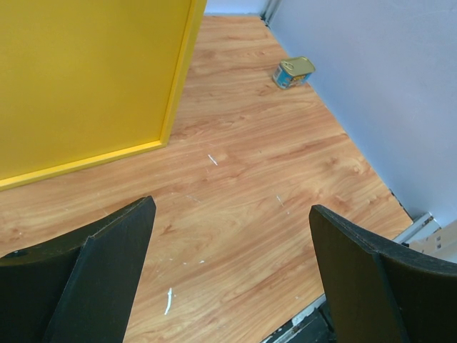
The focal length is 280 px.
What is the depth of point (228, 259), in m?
0.437
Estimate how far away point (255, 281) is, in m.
0.434
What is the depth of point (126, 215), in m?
0.114
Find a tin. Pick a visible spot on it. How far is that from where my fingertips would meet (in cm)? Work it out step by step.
Where the fingertips would meet: pixel (231, 208), depth ≈ 14.9 cm
Tin: pixel (293, 71), depth ≈ 66.4 cm
Ahead = object depth − fingertip depth = 66.4 − 14.9 = 51.5 cm
Right of the fingertips ≈ 14.5 cm
Down from the fingertips ≈ -26.3 cm
Total distance = √(ahead² + right² + down²) = √(51.5² + 14.5² + (-26.3)²) = 59.6 cm
